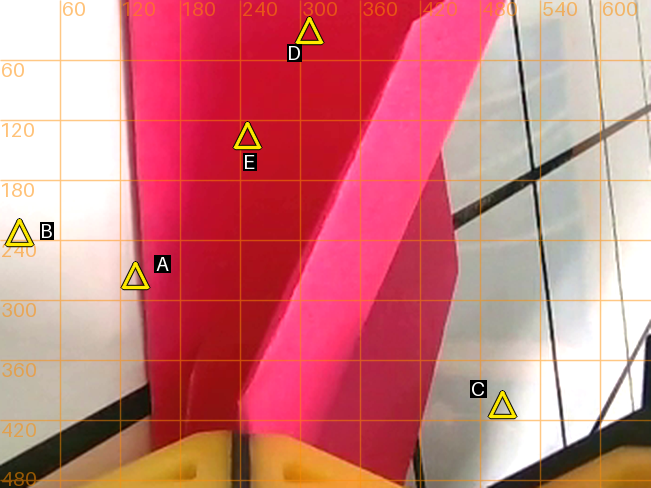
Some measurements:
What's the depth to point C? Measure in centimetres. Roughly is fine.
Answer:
21 cm.
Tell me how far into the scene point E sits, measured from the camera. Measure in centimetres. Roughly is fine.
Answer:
10 cm.
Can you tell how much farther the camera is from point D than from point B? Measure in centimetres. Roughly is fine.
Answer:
3 cm.
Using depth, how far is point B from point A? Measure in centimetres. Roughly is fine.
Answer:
2 cm.
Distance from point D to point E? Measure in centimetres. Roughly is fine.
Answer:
2 cm.
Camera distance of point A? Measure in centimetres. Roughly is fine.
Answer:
9 cm.
